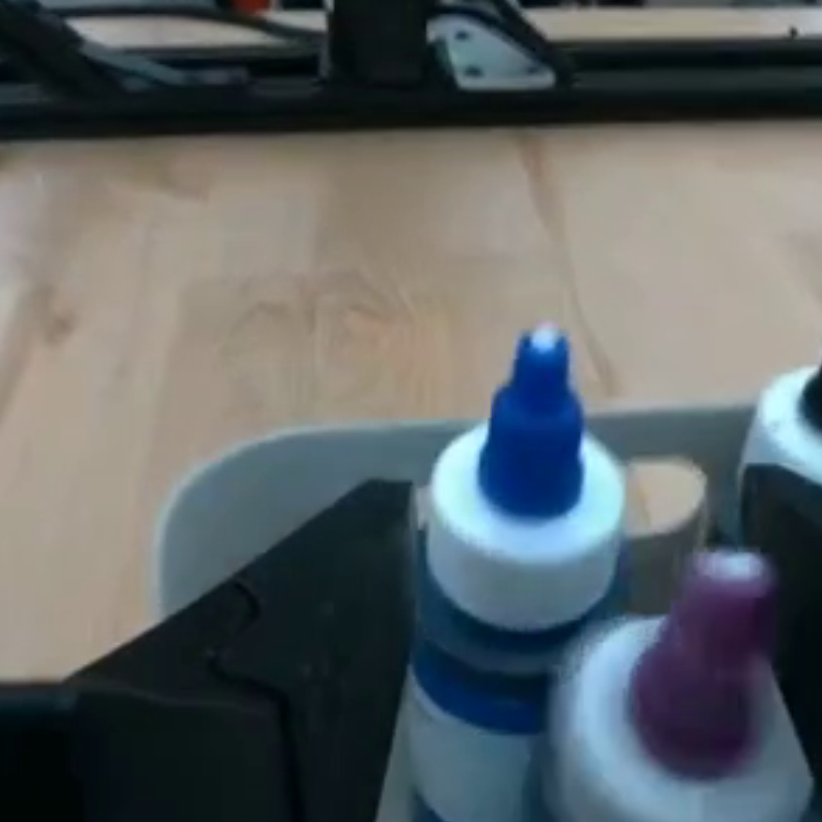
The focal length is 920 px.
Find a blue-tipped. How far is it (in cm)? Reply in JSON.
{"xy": [531, 467], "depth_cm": 11.4}
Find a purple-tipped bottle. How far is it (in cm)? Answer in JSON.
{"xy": [674, 756], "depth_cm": 9.4}
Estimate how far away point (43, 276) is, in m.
0.335
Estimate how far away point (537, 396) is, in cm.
11.1
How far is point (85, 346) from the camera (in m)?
0.303
